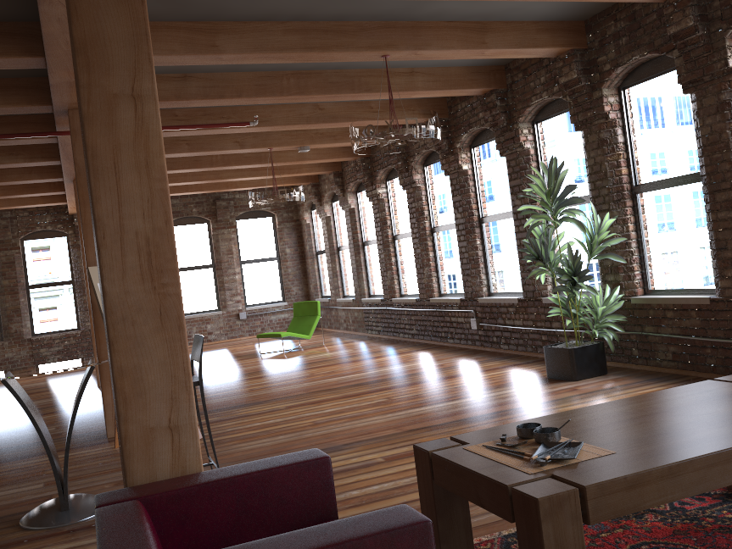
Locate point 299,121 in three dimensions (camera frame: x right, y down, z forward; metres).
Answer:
(-0.82, -1.89, 9.24)

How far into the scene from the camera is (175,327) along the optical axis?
292 centimetres

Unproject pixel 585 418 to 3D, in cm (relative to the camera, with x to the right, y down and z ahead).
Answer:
(92, 60, 317)

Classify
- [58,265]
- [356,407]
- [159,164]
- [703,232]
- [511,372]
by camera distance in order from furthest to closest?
[58,265]
[511,372]
[356,407]
[703,232]
[159,164]

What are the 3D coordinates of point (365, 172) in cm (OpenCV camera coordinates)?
(-2, -173, 1269)

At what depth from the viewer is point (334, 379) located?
8968 mm

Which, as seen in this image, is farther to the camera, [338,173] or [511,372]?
[338,173]

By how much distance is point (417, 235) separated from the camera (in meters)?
11.4

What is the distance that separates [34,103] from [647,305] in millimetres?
5937

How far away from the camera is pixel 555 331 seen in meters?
8.40

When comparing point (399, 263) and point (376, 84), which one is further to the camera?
point (399, 263)

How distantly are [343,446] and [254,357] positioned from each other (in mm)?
7112

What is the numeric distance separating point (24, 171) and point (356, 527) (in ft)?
33.7

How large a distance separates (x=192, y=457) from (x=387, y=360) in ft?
23.7

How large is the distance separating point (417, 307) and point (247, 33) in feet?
21.2

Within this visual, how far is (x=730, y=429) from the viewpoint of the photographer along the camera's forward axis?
2.74 metres

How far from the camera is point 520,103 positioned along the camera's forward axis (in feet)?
27.6

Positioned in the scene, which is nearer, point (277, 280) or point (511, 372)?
point (511, 372)

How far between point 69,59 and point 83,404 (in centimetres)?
526

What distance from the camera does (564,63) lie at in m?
7.31

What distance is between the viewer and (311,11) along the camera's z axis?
601 centimetres

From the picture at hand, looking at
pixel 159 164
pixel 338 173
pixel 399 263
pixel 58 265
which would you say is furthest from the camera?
pixel 58 265

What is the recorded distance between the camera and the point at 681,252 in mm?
6740
